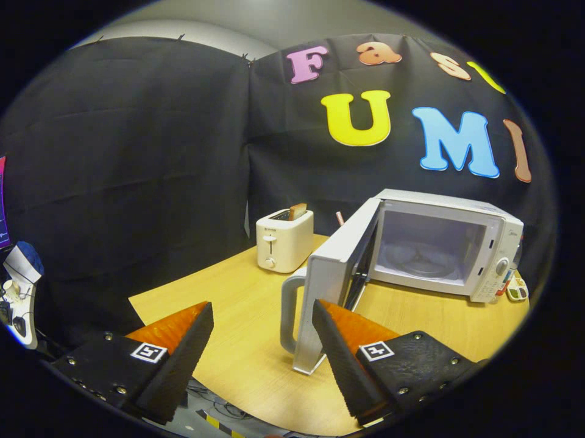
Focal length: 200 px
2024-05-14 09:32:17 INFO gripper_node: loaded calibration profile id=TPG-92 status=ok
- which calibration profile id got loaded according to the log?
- TPG-92
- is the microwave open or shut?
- open
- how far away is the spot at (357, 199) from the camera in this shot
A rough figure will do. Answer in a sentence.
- The spot at (357, 199) sits 82cm from the camera.
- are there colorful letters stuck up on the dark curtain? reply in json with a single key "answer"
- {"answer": "yes"}
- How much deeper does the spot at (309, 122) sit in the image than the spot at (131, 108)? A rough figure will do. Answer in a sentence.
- The spot at (309, 122) sits deeper in the scene than the spot at (131, 108), by 40cm.
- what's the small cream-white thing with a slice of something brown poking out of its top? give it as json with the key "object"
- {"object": "toaster"}
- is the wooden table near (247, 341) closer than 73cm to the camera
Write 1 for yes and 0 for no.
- 1
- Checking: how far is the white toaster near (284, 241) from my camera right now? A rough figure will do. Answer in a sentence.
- The depth of the white toaster near (284, 241) is 52cm.
